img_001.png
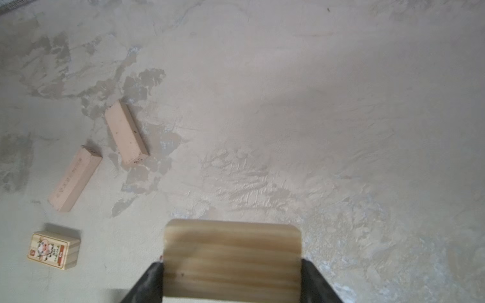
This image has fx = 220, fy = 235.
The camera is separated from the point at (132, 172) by 24.8 cm.
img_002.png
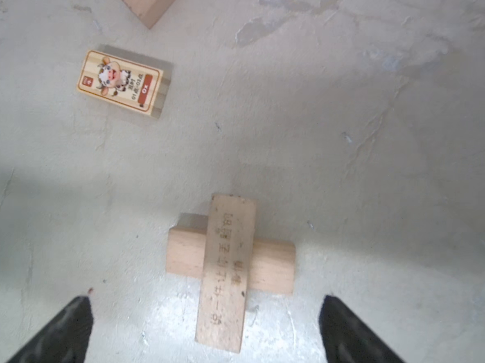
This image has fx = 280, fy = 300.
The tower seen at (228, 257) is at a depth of 15.0 cm.
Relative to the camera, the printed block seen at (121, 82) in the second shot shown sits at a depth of 17.0 cm.
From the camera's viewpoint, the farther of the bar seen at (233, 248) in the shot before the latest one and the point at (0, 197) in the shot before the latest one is the point at (0, 197) in the shot before the latest one.
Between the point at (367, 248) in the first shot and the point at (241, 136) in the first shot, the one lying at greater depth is the point at (241, 136) in the first shot.
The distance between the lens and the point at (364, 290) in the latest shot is 17.3 cm.
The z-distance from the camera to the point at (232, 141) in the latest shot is 17.8 cm.
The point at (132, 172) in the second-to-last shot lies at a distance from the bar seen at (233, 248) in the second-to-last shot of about 20.1 cm.
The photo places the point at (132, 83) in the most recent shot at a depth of 16.9 cm.
